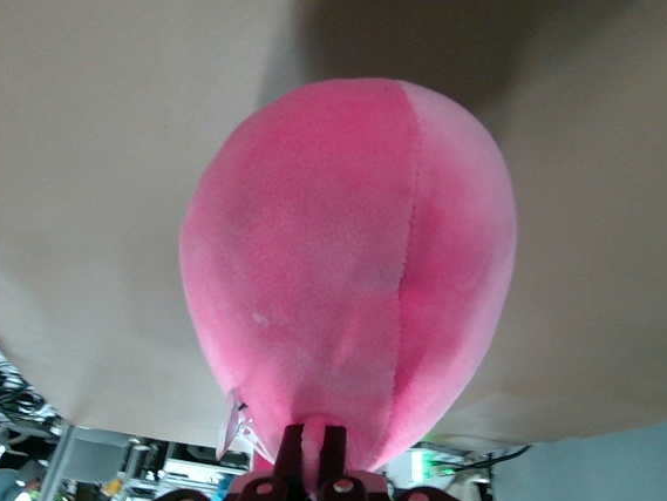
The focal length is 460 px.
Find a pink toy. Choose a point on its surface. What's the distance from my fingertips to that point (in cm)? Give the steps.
Where the fingertips would meet: at (315, 448), depth ≈ 16.4 cm
Pink toy: at (353, 271), depth ≈ 21.2 cm
Ahead = object depth - fingertip depth = 21.2 - 16.4 = 4.8 cm
Right of the fingertips ≈ 1.5 cm
Down from the fingertips ≈ -6.5 cm
Total distance = sqrt(ahead^2 + right^2 + down^2) = sqrt(4.8^2 + 1.5^2 + (-6.5)^2) = 8.2 cm
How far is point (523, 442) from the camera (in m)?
1.113
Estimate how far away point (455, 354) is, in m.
0.207
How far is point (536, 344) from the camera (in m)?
0.585
